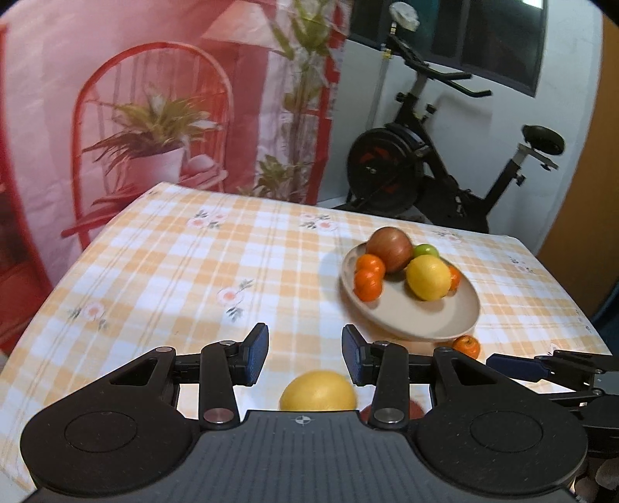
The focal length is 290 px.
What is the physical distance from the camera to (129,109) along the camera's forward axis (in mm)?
434

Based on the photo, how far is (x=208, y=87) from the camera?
554mm

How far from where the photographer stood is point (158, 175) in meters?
0.571

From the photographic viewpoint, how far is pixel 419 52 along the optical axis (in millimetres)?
1333

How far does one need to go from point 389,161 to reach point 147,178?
115.3 centimetres

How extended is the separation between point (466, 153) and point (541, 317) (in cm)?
123.2

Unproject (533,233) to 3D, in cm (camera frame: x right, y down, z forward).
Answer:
(118.8, -14.6, 113.9)

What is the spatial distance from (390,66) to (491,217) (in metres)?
1.068

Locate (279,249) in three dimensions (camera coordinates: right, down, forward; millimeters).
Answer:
(-34, -18, 415)

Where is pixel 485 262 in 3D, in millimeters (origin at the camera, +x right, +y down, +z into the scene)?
(345, 1, 471)

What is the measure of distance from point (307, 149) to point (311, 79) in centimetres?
25.5

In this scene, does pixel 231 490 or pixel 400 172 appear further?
pixel 400 172

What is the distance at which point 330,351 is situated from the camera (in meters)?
0.282

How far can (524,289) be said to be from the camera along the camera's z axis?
416 mm

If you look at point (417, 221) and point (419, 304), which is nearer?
point (419, 304)

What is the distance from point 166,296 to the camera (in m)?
0.307

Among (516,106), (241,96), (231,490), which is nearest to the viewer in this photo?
(231,490)

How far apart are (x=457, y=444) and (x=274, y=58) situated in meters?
0.859

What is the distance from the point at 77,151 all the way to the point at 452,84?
5.121ft

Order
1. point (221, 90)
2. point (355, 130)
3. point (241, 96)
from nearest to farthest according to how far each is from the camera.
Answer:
point (221, 90) → point (241, 96) → point (355, 130)

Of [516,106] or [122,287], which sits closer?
[122,287]

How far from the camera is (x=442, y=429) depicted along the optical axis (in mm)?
51

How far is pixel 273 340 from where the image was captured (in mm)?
284
